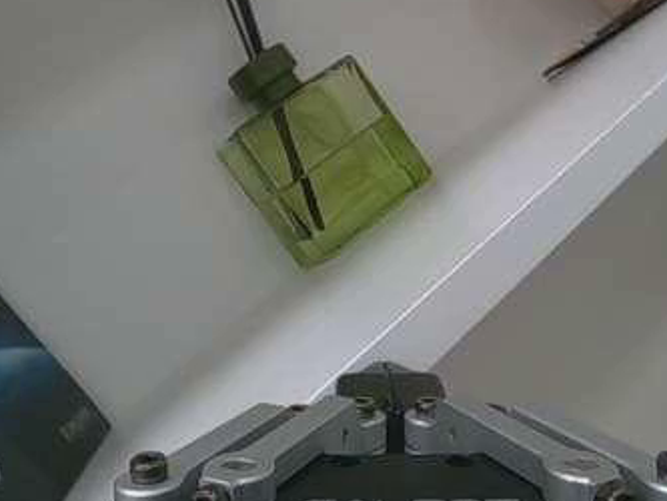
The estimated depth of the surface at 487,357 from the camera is 42.4 cm.
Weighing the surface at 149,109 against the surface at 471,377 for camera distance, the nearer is the surface at 149,109.
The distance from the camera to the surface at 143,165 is 34.1 cm.
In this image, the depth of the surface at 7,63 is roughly 32.2 cm.
